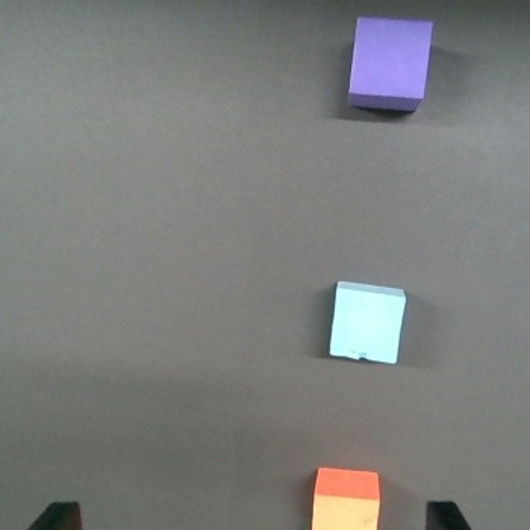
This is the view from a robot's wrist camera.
[request] If the image is read out row by row starting from the top, is the purple block @ x=389, y=62 reached after the blue block @ x=365, y=327?
[reply] No.
[request] If a waterline drawn on the image rose steadily from its bottom edge, which of the orange block @ x=346, y=494 or the blue block @ x=365, y=327 would it reach last?
[reply] The blue block.
[request] Trimming one side off the image so that the purple block @ x=389, y=62 stays in, which side goes, the right or left?
[reply] Left.
[request] Viewing this photo on a small screen that starts at the top and scrolls down, which of the orange block @ x=346, y=494 or the purple block @ x=389, y=62 comes into view last?
[reply] The orange block.
[request] After turning this image 90 degrees to the left, is the purple block @ x=389, y=62 in the bottom or top half?
[reply] Top.
